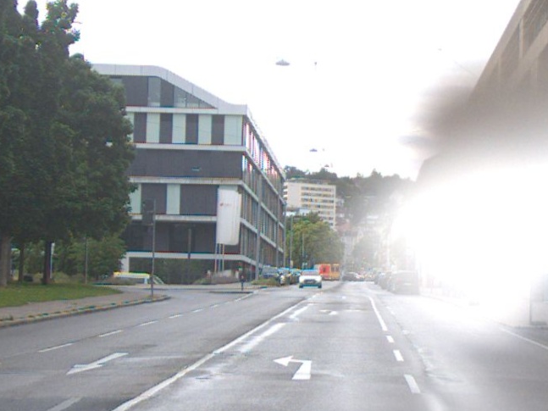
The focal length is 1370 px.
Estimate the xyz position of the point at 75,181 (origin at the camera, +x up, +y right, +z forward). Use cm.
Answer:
(109, -962, 6761)

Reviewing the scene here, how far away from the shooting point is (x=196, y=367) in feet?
67.5

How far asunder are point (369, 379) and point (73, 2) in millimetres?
51710

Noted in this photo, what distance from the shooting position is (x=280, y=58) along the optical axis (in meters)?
45.1

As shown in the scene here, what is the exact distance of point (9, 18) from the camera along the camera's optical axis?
66083 mm

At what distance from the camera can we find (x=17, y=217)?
65746 mm

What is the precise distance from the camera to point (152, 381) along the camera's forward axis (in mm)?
17938

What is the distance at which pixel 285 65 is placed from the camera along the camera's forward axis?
45.3 meters

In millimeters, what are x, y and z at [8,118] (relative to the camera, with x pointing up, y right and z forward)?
(3267, -10449, 55370)

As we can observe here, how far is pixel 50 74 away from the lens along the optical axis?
66.7m

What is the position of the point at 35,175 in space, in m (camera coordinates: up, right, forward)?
(1.31, -11.22, 65.92)

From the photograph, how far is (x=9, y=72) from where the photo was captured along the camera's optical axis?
5835 centimetres

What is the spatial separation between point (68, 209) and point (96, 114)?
5.26 metres

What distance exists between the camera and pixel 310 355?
23.9m

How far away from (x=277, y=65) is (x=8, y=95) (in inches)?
680
